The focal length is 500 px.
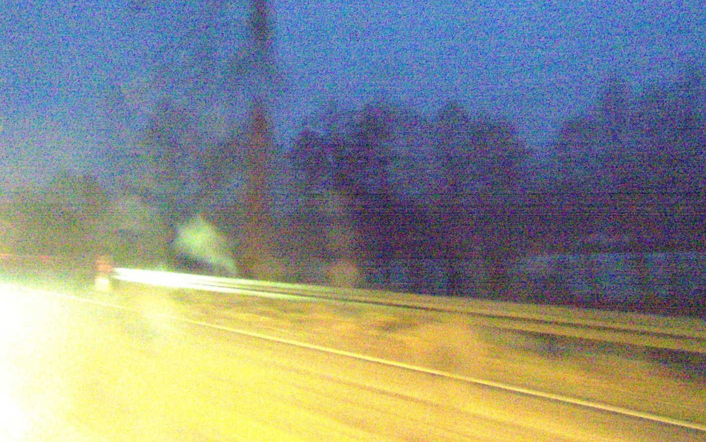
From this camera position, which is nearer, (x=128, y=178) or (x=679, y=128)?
(x=679, y=128)

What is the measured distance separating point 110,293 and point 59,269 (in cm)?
1616

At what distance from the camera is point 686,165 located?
38378 millimetres

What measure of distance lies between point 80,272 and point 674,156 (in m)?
38.1

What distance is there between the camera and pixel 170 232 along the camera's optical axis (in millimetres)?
53634

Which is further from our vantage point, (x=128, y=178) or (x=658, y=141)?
(x=128, y=178)

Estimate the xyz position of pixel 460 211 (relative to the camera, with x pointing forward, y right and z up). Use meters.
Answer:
(32.58, 7.10, 0.57)

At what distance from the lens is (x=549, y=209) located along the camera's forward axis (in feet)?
94.8

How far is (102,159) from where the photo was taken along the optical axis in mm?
54929

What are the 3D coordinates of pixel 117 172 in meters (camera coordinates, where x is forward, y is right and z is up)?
(57.45, -26.58, 5.30)

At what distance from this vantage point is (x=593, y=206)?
39.3 m

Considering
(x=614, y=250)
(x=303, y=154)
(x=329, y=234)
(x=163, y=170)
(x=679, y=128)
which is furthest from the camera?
(x=329, y=234)

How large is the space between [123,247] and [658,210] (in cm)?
5683

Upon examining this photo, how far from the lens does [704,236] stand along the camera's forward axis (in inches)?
1478

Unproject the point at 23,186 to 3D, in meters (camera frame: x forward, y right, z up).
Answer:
(77.57, -50.03, 5.06)

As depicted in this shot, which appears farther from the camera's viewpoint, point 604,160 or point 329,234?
point 329,234

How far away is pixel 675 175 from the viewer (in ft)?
116

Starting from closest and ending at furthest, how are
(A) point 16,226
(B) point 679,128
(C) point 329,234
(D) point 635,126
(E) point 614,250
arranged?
(B) point 679,128 < (D) point 635,126 < (E) point 614,250 < (C) point 329,234 < (A) point 16,226

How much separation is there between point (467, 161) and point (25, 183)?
2924 inches

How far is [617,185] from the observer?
40430mm

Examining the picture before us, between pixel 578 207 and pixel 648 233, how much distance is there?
9886 millimetres

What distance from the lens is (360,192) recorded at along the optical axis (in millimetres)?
45824

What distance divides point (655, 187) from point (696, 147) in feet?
29.9
